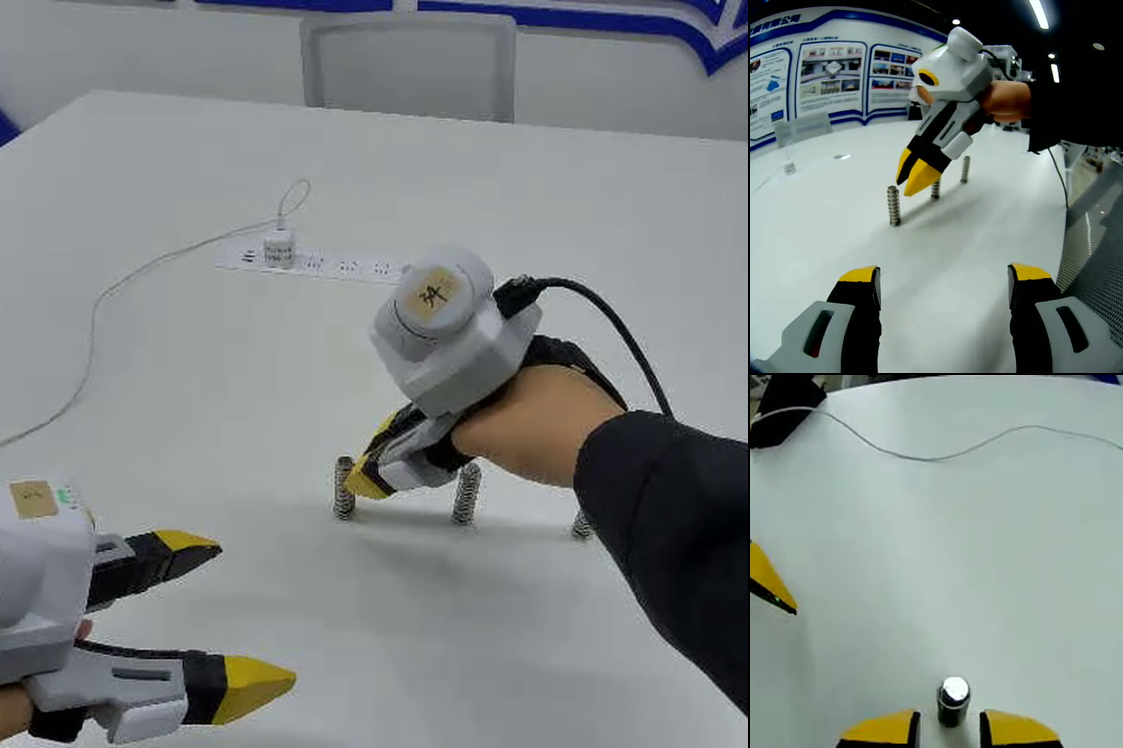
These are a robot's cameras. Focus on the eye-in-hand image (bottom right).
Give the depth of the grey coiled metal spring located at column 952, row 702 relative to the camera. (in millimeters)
122 millimeters

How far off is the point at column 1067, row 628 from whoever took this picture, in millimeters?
205 millimeters

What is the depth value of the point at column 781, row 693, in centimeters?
17.5 centimeters

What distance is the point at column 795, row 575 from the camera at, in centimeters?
24.2 centimeters

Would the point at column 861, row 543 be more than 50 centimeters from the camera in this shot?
Nope

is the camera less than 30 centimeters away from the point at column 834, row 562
Yep

